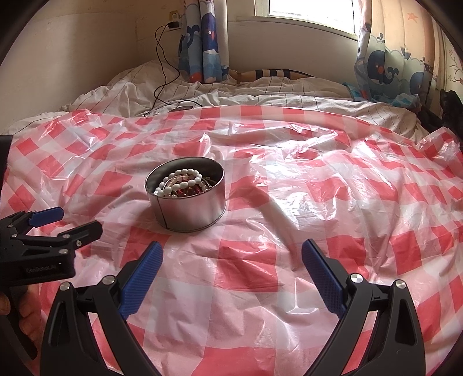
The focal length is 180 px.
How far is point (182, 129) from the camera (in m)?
0.390
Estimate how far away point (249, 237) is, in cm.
18.3
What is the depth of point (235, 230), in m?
0.194
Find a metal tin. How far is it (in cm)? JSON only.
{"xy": [193, 213], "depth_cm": 18.9}
